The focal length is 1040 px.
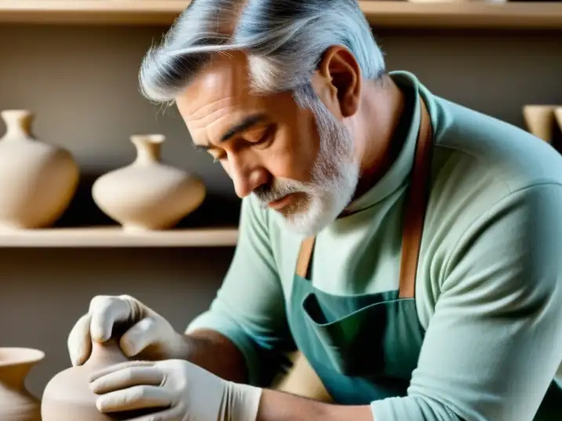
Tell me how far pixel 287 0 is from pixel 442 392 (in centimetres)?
63

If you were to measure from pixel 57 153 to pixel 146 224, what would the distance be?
26 cm

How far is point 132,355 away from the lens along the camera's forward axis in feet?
5.66

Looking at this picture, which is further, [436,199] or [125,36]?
[125,36]

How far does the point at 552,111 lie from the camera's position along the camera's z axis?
2.43 m

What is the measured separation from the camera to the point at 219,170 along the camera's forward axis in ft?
8.38

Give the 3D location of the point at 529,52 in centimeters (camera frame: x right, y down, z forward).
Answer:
(60, -38, 255)

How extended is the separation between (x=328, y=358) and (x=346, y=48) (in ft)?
1.89

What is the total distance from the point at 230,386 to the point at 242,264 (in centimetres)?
51

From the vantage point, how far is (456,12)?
223 cm

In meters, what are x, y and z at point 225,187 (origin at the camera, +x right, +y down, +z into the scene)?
(-0.14, -0.06, 2.55)

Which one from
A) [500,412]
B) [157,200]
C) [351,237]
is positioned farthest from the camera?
[157,200]

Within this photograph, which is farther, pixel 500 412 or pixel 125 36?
pixel 125 36

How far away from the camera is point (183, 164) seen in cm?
256

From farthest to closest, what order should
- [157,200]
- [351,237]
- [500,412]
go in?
[157,200]
[351,237]
[500,412]

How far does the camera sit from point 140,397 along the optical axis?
156 cm

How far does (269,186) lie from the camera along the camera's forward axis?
1.63m

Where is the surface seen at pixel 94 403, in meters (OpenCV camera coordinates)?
(-0.29, 0.30, 1.61)

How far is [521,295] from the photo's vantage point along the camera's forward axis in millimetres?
1498

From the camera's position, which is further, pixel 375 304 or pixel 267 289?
pixel 267 289

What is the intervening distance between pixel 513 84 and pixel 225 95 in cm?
120

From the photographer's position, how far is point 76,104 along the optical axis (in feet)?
8.28

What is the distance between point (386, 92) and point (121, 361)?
622 mm
